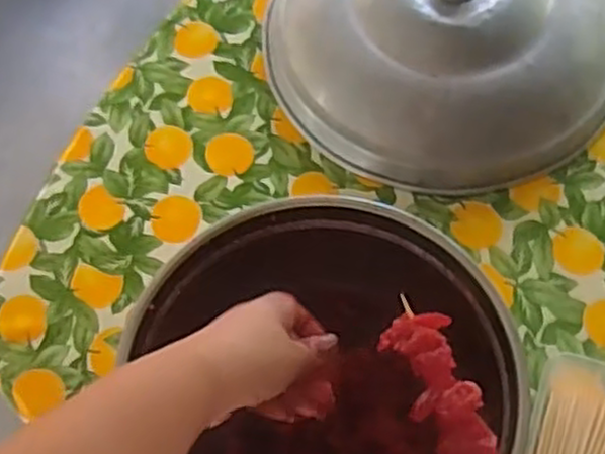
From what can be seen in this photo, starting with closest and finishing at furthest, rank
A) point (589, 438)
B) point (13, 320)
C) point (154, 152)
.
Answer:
1. point (589, 438)
2. point (13, 320)
3. point (154, 152)

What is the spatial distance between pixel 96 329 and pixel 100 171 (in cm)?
16.2

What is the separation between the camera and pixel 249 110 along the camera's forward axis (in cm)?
76.9

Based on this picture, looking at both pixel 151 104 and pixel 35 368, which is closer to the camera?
pixel 35 368

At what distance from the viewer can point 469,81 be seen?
0.70 meters

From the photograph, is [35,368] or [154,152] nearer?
[35,368]

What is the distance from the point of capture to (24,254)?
710 millimetres

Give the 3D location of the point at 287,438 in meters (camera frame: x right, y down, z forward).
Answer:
(-0.012, 0.166, 0.588)

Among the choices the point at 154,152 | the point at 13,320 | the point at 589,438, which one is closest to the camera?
the point at 589,438

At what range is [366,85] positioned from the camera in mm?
718

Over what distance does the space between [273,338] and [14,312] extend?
328 mm

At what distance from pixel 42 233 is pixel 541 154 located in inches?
18.71

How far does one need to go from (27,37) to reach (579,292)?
1451 mm

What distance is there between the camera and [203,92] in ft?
2.56

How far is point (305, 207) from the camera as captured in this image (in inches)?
22.25

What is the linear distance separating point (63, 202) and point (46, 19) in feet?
3.82

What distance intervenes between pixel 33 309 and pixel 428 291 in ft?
1.16

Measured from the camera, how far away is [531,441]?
1.988 feet

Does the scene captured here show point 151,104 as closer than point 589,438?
No

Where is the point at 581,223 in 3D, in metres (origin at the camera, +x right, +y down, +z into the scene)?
(0.260, -0.002, 0.703)

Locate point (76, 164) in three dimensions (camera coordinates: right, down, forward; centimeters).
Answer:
(-22.3, -6.1, 74.8)

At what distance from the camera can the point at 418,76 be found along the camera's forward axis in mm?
706

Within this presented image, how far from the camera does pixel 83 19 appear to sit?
1.76 meters
